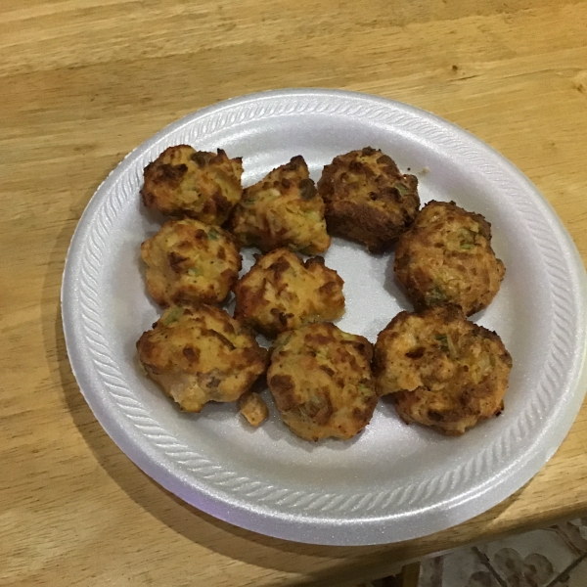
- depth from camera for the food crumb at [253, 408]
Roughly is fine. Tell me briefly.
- About 39 centimeters.
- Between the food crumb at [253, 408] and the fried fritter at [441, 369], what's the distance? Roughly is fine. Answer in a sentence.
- I get 8 centimeters.
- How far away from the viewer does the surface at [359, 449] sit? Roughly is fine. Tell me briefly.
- Roughly 40 centimeters from the viewpoint.
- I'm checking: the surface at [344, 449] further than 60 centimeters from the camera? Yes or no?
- No
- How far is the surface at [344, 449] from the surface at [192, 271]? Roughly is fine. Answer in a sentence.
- It comes to 10 centimeters.
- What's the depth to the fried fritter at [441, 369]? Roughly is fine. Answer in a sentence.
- It's roughly 39 centimeters from the lens.
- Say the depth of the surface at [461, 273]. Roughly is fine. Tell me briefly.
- Roughly 42 centimeters.
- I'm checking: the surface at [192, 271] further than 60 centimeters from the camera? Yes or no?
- No
